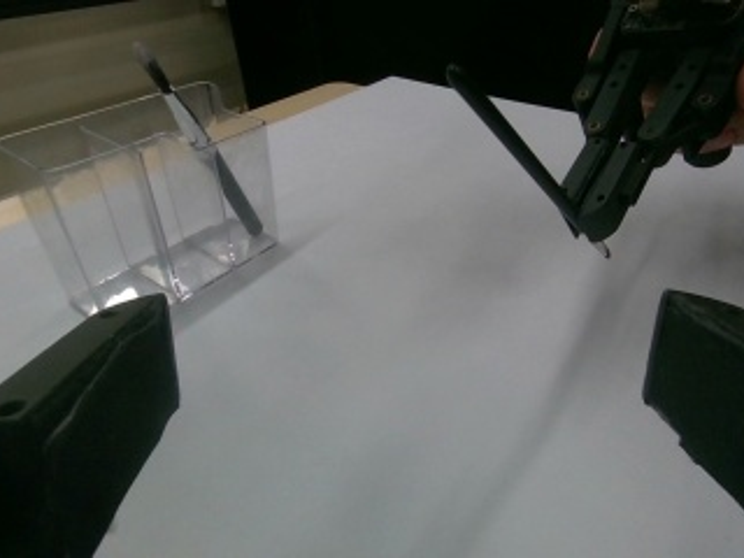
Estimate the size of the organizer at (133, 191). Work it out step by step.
True size: about 13.0 cm
Opposite edges: (37, 234), (268, 169)
Size in pixels = sqrt((268 - 37)^2 + (234 - 169)^2) = 240 px
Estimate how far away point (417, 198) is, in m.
0.40
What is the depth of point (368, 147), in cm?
48.5
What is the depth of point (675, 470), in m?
0.21
